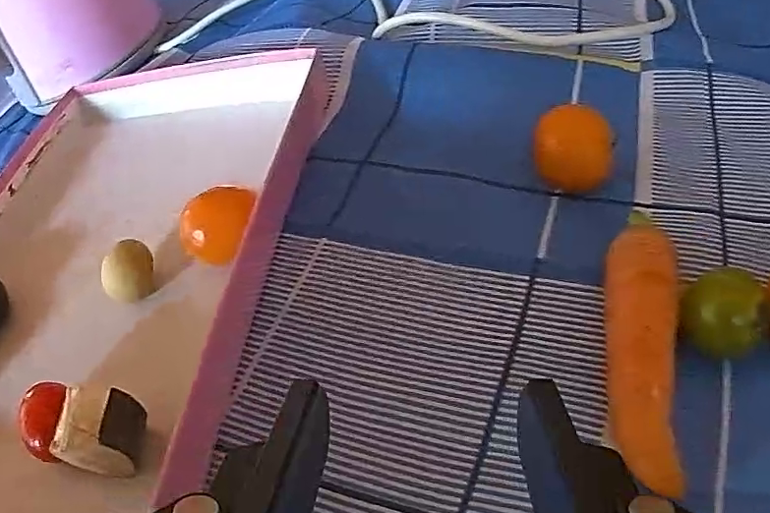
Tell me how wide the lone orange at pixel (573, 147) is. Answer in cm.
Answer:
3.6 centimeters.
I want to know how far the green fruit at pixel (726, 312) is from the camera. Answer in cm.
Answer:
18.3 centimeters.
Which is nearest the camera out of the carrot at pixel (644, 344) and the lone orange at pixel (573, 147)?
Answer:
The carrot.
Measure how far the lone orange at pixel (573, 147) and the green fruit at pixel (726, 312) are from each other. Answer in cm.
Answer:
9.8 centimeters.
